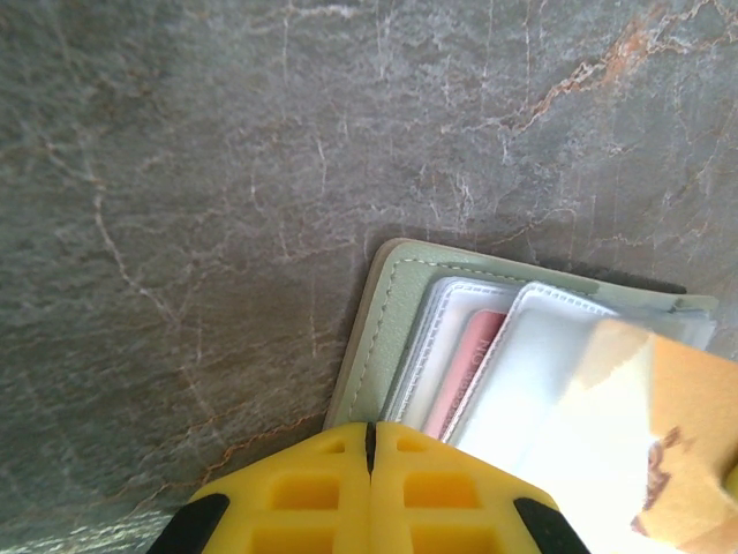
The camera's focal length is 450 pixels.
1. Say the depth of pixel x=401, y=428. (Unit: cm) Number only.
8.7
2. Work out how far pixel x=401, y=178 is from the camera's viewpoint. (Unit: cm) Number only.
7.7
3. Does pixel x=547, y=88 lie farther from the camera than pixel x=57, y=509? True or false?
True.
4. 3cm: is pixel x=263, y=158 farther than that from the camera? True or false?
True.
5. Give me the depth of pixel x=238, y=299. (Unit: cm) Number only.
6.9
